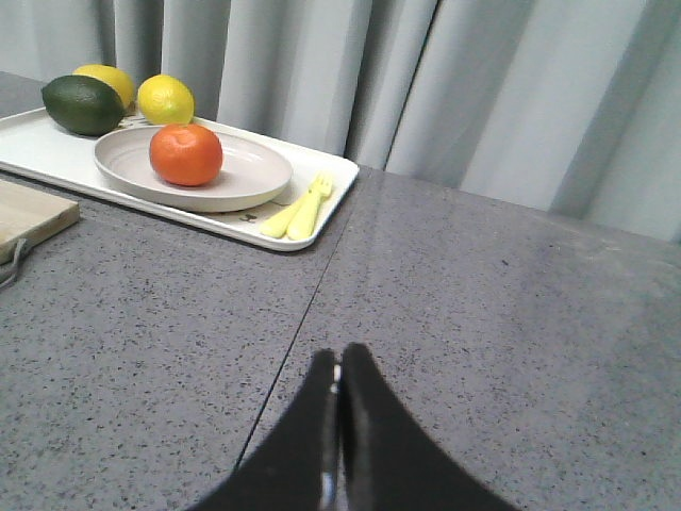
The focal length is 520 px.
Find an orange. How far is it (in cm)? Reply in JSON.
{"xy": [185, 151], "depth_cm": 49.6}
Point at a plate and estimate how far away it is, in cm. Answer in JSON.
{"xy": [253, 175], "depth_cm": 58.5}
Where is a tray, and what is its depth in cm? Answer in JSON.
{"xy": [38, 151], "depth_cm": 54.9}
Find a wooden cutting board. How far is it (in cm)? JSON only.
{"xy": [34, 215], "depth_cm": 40.5}
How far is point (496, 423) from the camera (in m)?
0.322
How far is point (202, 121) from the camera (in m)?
0.712
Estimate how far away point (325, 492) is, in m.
0.065
